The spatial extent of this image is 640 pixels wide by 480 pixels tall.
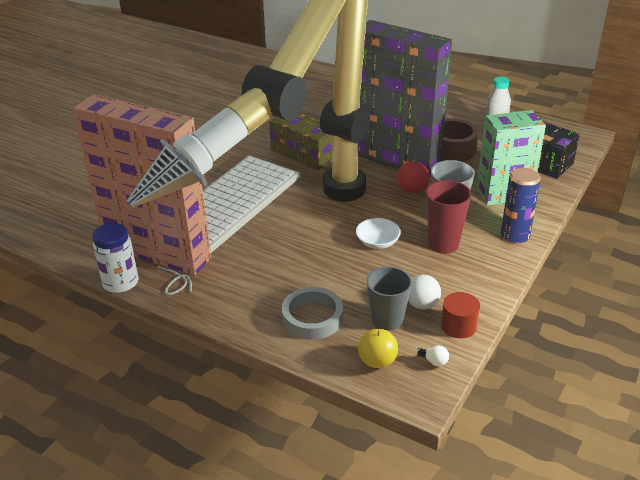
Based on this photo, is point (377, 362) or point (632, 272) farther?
point (632, 272)

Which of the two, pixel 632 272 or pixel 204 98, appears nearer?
pixel 204 98

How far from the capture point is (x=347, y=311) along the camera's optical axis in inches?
51.26

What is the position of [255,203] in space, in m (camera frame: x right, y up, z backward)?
(-0.123, 0.070, -1.522)

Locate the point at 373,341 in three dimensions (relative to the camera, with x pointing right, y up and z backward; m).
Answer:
(0.079, -0.150, -1.173)

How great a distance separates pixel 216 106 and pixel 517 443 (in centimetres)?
106.8

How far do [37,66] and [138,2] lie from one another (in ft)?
3.853

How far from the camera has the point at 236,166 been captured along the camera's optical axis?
1632mm

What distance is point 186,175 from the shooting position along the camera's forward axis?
1084 millimetres

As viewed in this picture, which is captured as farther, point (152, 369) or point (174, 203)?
point (152, 369)

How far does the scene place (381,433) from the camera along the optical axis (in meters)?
1.917

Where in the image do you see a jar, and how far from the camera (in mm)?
(115, 257), 1295 mm

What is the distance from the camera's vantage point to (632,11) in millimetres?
2237

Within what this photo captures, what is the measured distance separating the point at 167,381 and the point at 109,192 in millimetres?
838

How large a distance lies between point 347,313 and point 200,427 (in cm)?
79.9

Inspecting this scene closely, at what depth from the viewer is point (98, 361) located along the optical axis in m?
2.121

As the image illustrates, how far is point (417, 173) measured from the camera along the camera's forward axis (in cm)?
152.9

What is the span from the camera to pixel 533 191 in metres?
1.364
